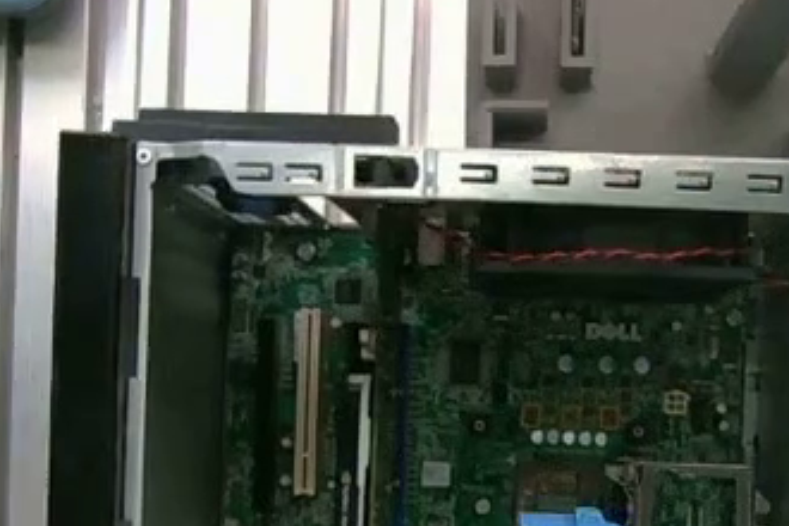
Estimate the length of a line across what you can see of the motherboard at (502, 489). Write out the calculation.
Actual size ≈ 24.2 cm
Endpoints: (229, 479), (754, 500)
Size in the image = √((754 - 229)² + (500 - 479)²) = 525 px
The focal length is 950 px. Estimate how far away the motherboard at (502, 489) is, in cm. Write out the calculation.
Distance from the camera = focal length × actual size / size in the image = 950 × 24.2 / 525 = 43.8 cm
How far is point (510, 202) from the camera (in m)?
0.291
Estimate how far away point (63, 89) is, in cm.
46.2
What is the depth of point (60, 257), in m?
0.287
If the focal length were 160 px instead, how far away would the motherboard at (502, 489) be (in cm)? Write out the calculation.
Distance from the camera = focal length × actual size / size in the image = 160 × 24.2 / 525 = 7.4 cm
